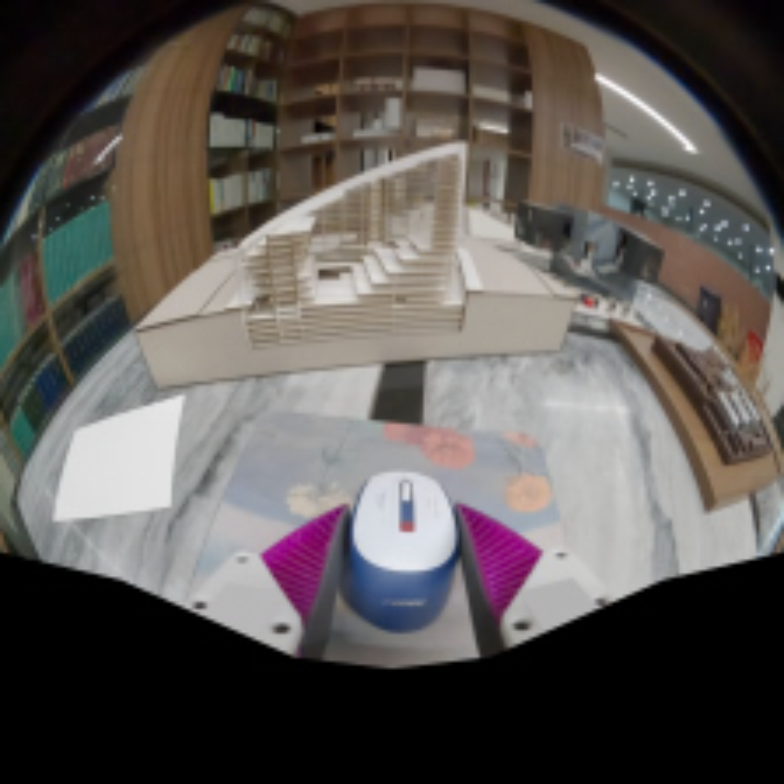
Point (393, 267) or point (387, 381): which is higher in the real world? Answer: point (393, 267)
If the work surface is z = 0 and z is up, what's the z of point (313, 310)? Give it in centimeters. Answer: 7.1cm
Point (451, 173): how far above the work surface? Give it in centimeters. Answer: 21.3cm
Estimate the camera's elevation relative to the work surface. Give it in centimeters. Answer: 19.8cm
